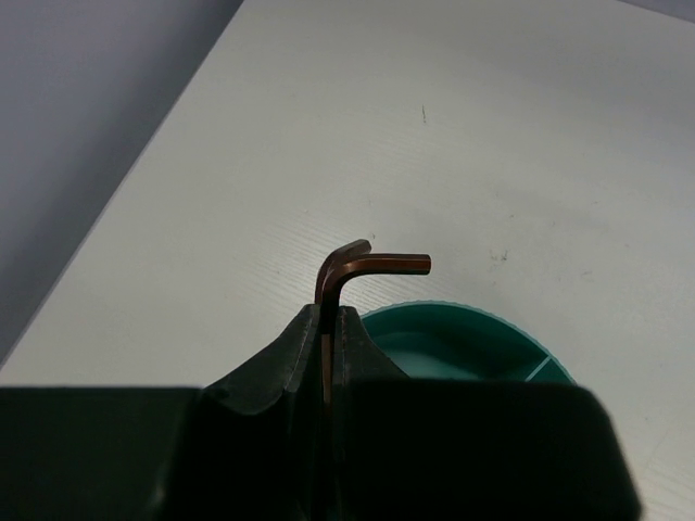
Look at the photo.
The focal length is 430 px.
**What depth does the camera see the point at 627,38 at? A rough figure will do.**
37 centimeters.

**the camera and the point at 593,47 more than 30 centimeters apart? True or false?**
True.

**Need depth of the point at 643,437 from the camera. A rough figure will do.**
3 centimeters.

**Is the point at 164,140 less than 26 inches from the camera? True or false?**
True.

